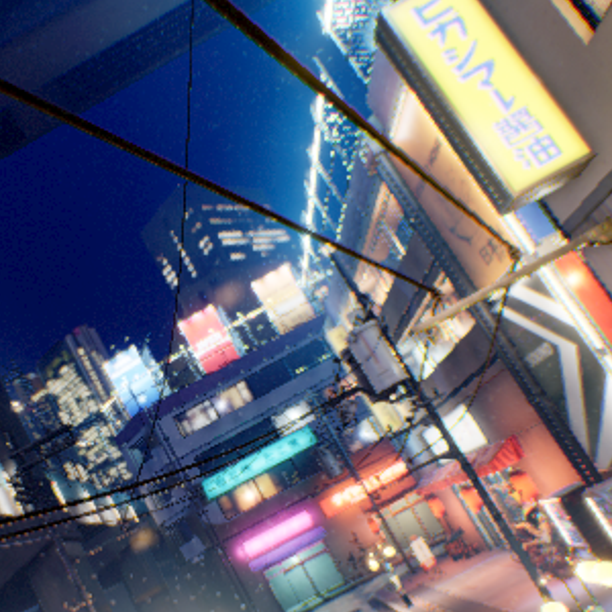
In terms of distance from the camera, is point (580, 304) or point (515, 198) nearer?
point (515, 198)

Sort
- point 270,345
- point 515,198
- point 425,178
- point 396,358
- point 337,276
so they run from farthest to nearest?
point 270,345 → point 337,276 → point 396,358 → point 515,198 → point 425,178

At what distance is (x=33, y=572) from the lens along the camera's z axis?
20991 mm

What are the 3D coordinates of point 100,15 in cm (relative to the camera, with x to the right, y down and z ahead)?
(-792, -1063, 2607)

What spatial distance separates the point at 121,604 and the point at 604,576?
64.2m

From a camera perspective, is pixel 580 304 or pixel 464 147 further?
pixel 580 304

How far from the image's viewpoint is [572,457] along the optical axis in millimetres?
16220

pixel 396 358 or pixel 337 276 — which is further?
pixel 337 276

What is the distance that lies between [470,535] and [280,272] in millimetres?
24253

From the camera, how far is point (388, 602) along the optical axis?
25.5 meters

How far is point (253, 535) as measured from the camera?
39.5 metres

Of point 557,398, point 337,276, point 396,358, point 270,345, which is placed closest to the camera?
point 557,398

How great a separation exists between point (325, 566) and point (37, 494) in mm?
30283

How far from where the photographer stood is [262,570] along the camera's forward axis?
127ft

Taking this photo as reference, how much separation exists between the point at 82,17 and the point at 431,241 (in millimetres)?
16631

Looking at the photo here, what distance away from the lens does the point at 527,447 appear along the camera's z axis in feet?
61.9

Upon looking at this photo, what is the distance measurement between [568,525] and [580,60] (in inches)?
508

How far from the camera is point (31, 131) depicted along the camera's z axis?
3044 cm

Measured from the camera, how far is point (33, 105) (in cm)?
216

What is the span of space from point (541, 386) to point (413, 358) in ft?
37.4

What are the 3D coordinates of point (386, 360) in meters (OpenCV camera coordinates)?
(1.78, 1.41, 16.02)

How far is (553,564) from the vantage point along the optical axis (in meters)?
17.8

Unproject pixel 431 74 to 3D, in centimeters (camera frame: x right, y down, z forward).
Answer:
(117, -226, 769)
